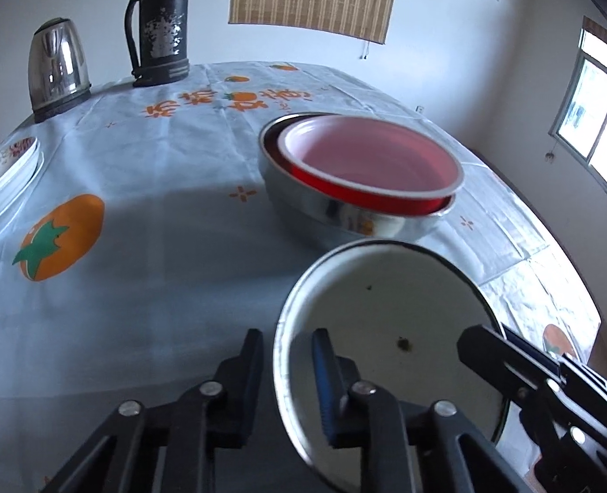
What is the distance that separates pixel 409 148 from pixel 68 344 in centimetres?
25.8

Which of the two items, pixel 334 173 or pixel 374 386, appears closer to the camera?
pixel 374 386

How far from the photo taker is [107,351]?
0.346ft

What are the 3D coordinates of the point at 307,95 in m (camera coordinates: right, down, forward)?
(0.012, -0.273, 0.434)

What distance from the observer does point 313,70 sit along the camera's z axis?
654 millimetres

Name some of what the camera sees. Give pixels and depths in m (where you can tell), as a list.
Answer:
- window [604, 143]
- desk [152, 250]: 0.155 m

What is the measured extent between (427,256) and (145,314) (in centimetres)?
14.9

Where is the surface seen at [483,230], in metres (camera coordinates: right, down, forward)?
(0.194, -0.021, 0.243)

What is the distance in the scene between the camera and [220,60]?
1.441m

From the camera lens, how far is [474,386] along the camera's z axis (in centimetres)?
9.8

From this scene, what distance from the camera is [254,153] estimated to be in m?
0.254

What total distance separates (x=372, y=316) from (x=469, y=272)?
12.2 centimetres

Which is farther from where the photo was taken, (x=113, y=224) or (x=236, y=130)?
(x=236, y=130)

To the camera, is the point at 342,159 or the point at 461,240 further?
the point at 461,240

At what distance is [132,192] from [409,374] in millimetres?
239

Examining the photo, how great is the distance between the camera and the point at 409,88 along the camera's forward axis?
6.643ft

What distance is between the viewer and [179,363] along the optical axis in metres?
0.112

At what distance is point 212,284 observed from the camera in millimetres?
146
